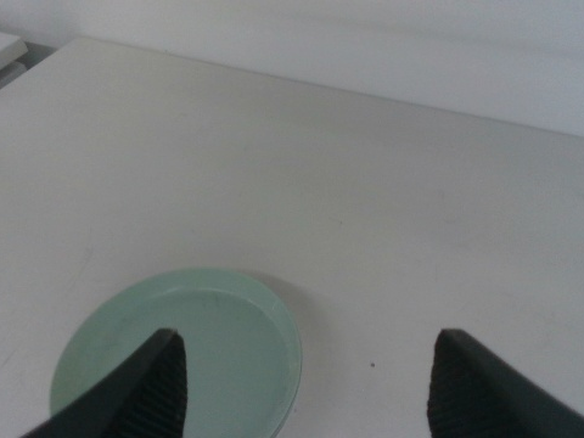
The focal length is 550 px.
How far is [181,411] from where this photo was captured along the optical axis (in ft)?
0.367

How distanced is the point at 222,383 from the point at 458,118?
1.335 feet

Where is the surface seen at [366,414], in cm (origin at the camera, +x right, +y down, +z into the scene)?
(5.3, 13.9, 39.3)

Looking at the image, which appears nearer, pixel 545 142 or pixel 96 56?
pixel 545 142

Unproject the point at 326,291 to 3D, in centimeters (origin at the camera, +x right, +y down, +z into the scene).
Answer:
(3.0, 6.2, 47.4)

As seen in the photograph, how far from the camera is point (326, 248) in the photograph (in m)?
0.509

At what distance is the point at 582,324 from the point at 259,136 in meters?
0.379

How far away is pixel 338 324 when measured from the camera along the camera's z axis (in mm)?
449

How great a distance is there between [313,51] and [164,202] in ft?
0.894

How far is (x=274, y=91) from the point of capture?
2.321 feet

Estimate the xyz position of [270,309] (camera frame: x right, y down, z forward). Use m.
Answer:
(-0.017, 0.074, 0.448)

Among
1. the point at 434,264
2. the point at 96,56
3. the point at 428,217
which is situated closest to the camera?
the point at 434,264

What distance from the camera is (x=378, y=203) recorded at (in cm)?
54.7

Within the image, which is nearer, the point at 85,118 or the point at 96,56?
the point at 85,118

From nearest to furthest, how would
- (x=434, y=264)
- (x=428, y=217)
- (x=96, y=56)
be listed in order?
1. (x=434, y=264)
2. (x=428, y=217)
3. (x=96, y=56)

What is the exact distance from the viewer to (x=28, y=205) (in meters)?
0.590

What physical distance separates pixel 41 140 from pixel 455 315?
0.529m

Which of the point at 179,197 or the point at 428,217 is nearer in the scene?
the point at 428,217

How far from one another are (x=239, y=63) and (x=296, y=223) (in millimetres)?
319

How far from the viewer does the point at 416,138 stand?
61.7 centimetres

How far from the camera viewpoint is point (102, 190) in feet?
1.962

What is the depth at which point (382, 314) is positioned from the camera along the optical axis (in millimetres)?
453

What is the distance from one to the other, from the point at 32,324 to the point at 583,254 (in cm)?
47.9
